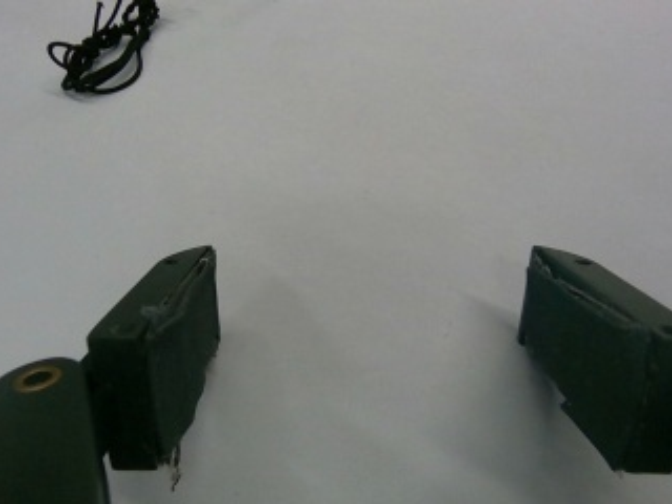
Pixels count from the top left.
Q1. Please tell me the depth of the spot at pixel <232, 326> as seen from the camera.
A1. 11.1 centimeters

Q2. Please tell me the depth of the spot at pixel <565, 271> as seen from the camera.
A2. 8.3 centimeters

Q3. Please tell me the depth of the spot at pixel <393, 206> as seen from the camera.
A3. 13.4 centimeters

